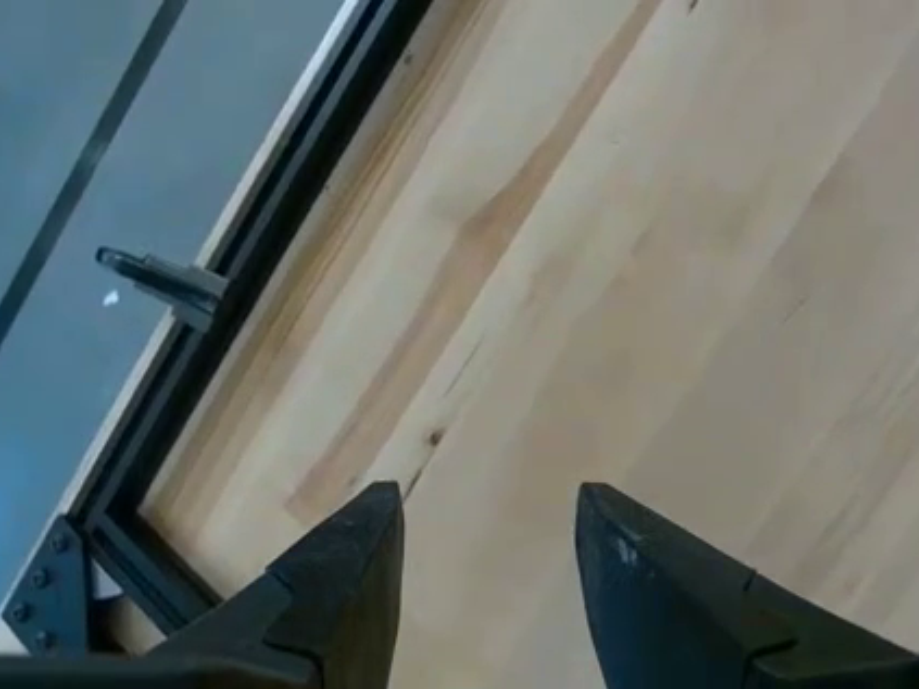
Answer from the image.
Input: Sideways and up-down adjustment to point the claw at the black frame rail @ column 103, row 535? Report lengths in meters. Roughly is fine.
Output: 0.16 m left; 0.12 m down
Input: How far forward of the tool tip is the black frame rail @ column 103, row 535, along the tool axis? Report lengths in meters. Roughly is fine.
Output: about 0.19 m
